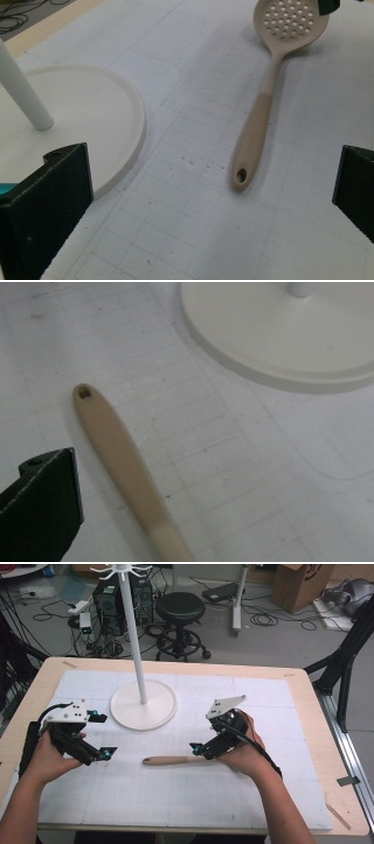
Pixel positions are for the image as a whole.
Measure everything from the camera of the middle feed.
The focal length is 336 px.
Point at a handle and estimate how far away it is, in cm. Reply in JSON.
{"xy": [134, 470], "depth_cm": 20.0}
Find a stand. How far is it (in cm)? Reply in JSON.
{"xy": [299, 315], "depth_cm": 28.0}
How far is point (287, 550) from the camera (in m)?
0.195
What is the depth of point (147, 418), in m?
0.236
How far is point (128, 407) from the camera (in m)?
0.241
